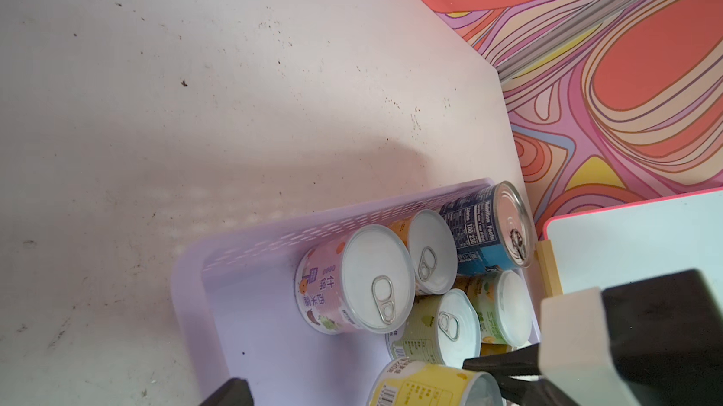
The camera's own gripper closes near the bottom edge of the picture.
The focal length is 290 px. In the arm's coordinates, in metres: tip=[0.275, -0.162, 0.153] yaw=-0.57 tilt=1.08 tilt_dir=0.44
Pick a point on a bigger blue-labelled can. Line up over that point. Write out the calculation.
Bigger blue-labelled can: at (488, 218)
Going straight down, the gripper lands at: (235, 375)
Gap right in the image ≈ 0.165 m
Gap up in the image ≈ 0.120 m
Image right, in the arm's axes = (cos(yaw), sin(yaw)) = (cos(-0.57), sin(-0.57)) = (0.842, -0.540)
Image up, in the arm's axes = (-sin(yaw), cos(yaw)) = (0.540, 0.842)
Move = gap right * image right + gap up * image up = 0.165 * (0.842, -0.540) + 0.120 * (0.540, 0.842) = (0.204, 0.012) m
Goal = tip + move = (0.275, -0.162) + (0.204, 0.012) = (0.479, -0.150) m
Length of the move = sqrt(0.204^2 + 0.012^2) = 0.204 m
Lined up before the move (within 0.02 m)? 0.204 >= 0.02, so no
